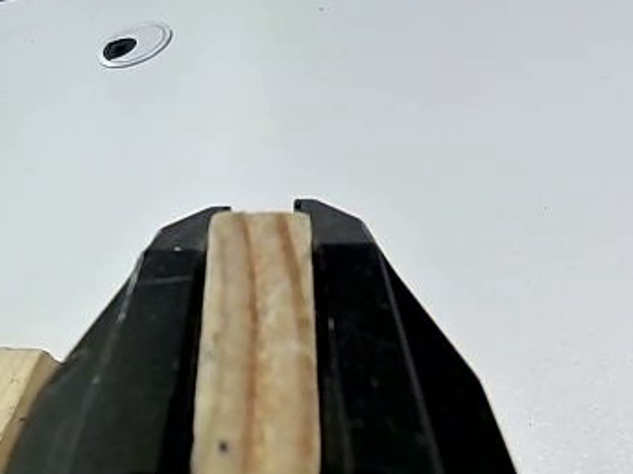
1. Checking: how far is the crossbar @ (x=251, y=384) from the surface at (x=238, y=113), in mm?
around 248 mm
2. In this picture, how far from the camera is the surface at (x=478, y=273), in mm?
around 214 mm
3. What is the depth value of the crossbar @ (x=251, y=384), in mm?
around 61 mm
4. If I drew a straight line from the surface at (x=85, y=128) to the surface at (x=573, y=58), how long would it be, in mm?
around 257 mm
